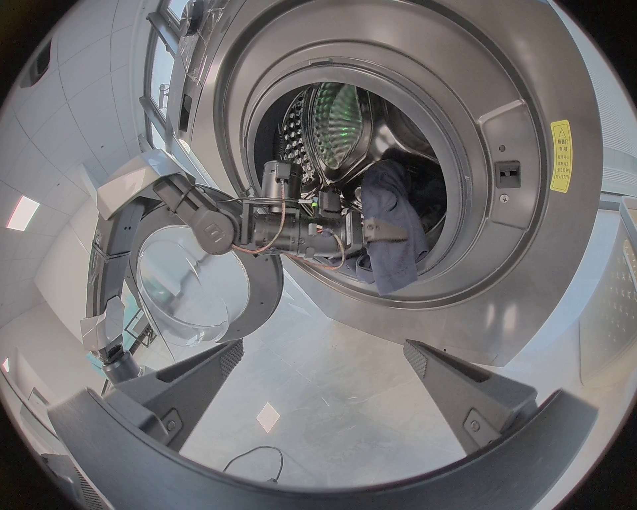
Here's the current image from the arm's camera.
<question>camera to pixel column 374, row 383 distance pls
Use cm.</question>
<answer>approx. 40.6 centimeters</answer>
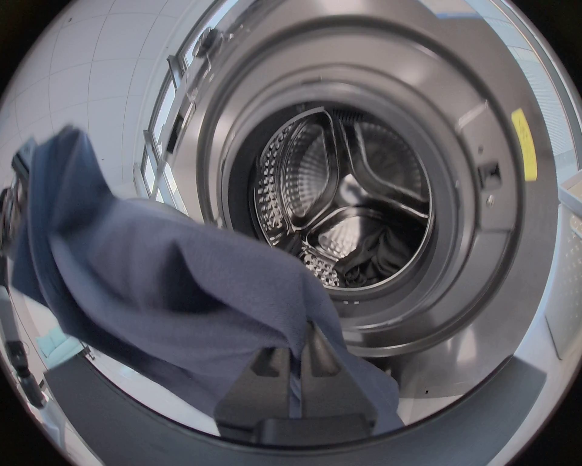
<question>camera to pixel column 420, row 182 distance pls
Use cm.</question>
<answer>approx. 31.4 centimeters</answer>
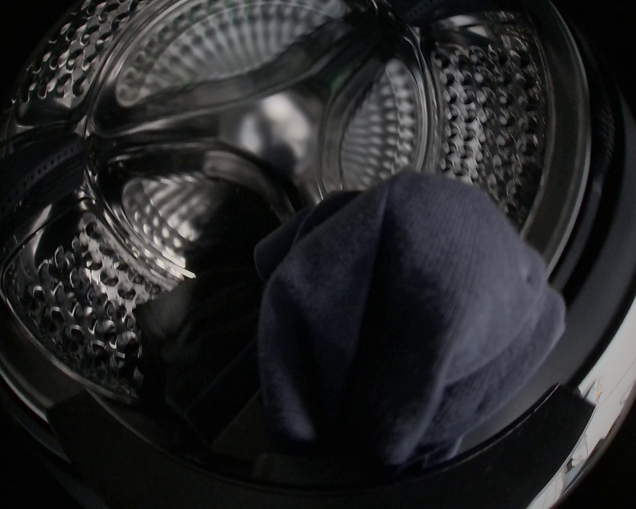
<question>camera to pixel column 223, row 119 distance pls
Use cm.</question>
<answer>approx. 12.5 centimeters</answer>
